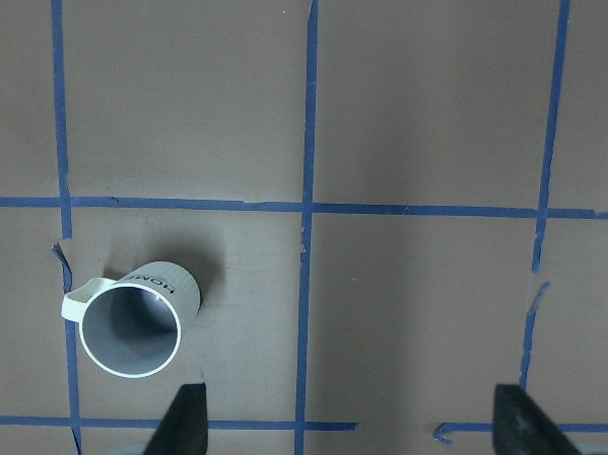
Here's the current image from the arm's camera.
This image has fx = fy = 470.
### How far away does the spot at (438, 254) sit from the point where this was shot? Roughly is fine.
0.49 metres.

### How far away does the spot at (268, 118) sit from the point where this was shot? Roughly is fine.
0.46 metres.

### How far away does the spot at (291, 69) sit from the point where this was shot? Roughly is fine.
0.46 metres.

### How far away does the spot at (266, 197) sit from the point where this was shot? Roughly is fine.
0.48 metres.

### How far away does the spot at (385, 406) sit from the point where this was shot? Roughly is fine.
0.51 metres.

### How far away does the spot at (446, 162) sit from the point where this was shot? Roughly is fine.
0.47 metres.

